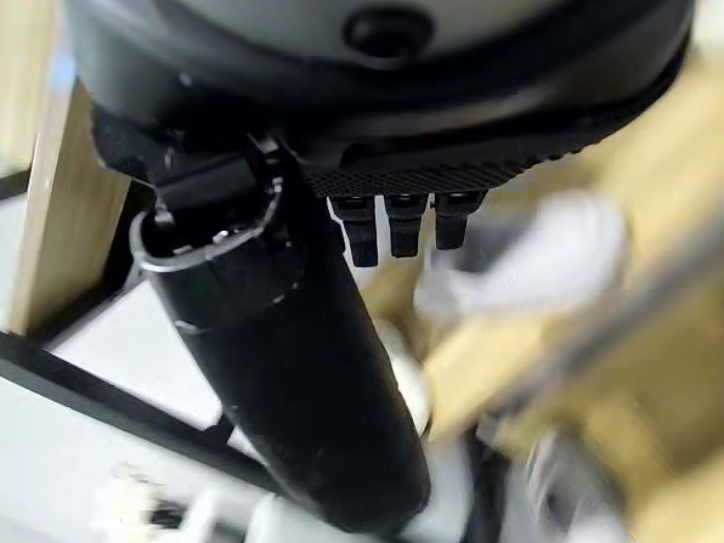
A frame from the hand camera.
Prompt: The spot at pixel (304, 377) — depth?
Response: Roughly 66 millimetres from the viewpoint.

Prompt: in the picture how much farther away the spot at pixel (475, 199) is than the spot at pixel (259, 383)
Response: My estimate is 57 millimetres.

Prompt: Guess how far the spot at pixel (273, 380) is from the lens.
Response: The depth is 64 millimetres.

